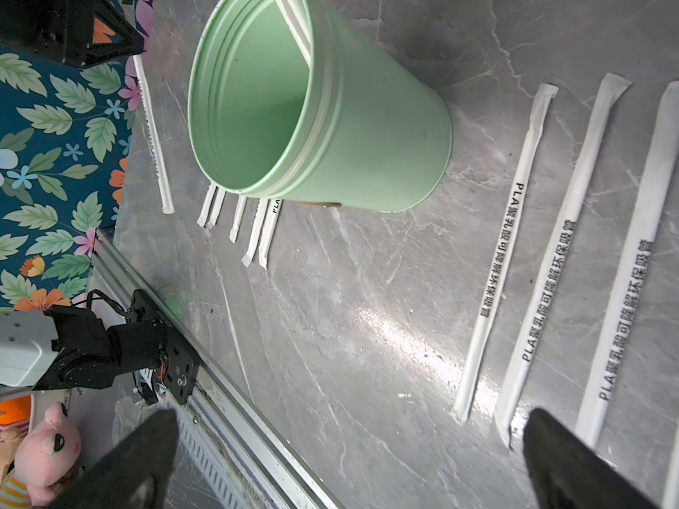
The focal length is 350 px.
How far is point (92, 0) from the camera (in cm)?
27.2
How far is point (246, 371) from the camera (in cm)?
41.4
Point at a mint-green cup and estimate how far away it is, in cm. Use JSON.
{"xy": [335, 133], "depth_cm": 16.9}
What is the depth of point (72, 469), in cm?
70.4
